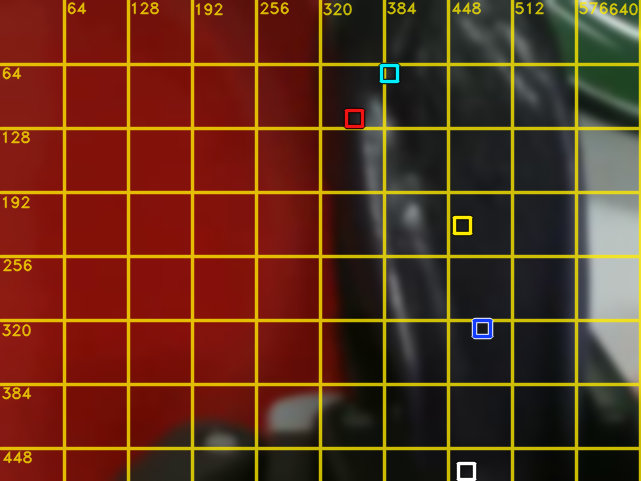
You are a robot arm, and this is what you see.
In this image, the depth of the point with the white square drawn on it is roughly 14.8cm.
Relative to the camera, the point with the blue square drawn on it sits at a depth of 15.0cm.
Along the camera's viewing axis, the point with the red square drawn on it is 15.1cm out.
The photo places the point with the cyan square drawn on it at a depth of 15.1cm.
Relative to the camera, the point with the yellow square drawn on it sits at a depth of 15.1cm.
